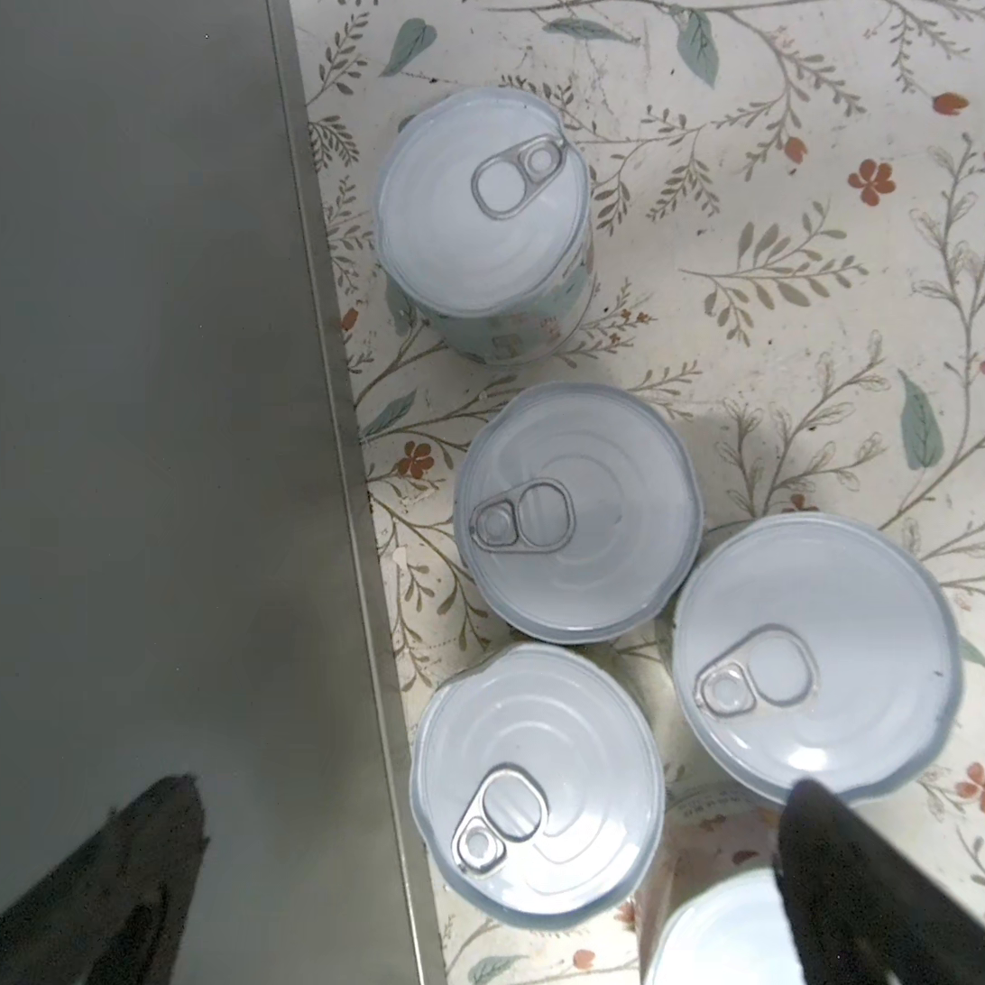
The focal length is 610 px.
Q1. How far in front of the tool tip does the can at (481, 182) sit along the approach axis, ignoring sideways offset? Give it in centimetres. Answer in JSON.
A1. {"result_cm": 16.2}

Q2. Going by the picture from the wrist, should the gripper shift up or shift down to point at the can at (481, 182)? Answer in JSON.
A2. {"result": "up"}

